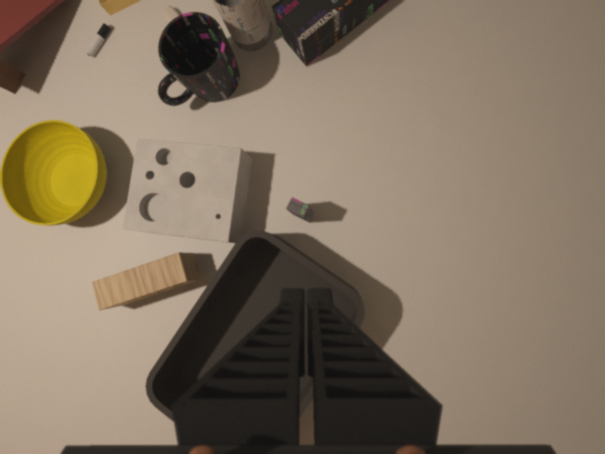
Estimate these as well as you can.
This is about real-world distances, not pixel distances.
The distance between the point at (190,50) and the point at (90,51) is 0.143m.
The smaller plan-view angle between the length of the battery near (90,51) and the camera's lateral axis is 57 degrees.
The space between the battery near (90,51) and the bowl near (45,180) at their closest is 0.104m.
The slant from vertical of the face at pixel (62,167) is 90 degrees.
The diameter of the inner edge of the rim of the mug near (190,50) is 0.067m.
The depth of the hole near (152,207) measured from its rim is 0.010m.
